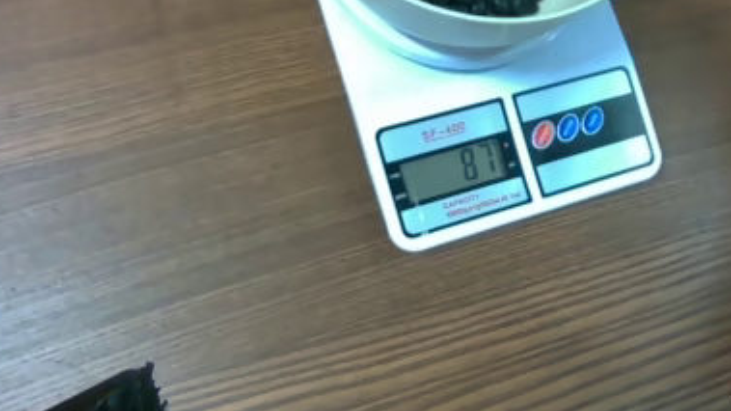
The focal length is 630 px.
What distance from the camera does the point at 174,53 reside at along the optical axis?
1.101 feet

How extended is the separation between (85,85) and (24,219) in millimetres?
70

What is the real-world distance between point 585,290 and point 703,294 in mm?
68

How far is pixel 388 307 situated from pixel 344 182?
67 mm

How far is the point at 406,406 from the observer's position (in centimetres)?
30.8

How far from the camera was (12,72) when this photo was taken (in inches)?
13.08

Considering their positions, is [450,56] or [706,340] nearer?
[450,56]

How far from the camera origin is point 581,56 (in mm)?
316

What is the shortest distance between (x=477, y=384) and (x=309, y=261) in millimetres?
104

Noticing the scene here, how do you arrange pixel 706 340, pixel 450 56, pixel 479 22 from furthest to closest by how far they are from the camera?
pixel 706 340 > pixel 450 56 > pixel 479 22

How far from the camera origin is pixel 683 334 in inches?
12.43

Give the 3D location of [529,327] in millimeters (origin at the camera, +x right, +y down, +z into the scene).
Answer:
(85, 63, 315)

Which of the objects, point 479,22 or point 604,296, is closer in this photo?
point 479,22

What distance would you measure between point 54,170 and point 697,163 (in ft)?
1.099

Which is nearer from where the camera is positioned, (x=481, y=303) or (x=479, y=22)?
(x=479, y=22)

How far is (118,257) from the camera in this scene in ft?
1.041

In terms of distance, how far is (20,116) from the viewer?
0.329m

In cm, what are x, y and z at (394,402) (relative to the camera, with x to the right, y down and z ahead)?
(1.5, 9.5, 30.8)

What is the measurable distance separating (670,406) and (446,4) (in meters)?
0.235

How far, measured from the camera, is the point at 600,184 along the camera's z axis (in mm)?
312

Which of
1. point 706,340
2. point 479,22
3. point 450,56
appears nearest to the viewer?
point 479,22

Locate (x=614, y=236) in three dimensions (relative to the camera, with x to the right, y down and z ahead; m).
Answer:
(0.135, 0.017, 0.324)

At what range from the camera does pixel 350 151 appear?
32.8cm
